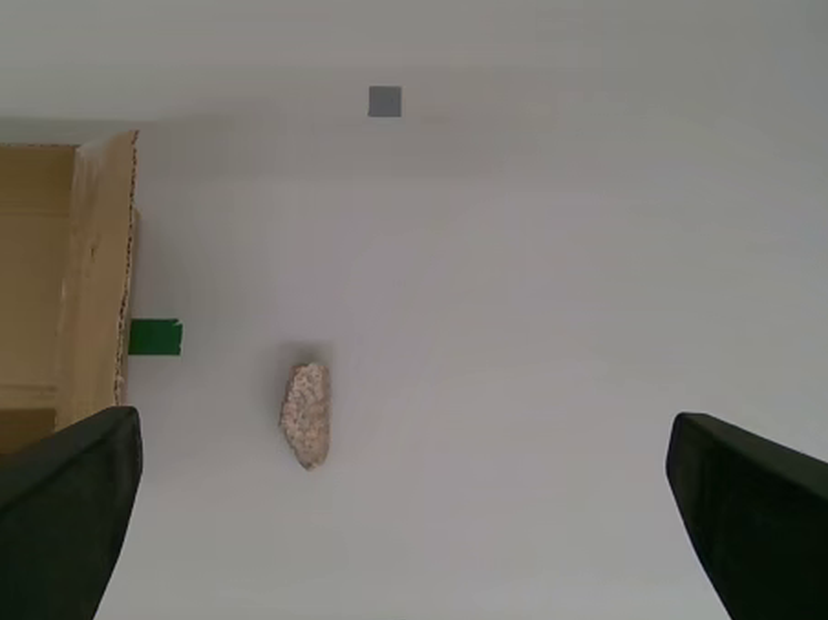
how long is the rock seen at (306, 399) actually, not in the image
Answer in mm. 67
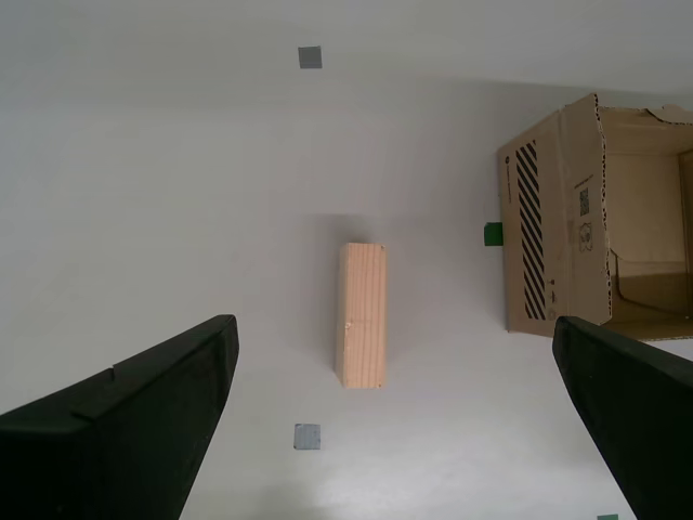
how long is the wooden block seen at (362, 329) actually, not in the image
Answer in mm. 122
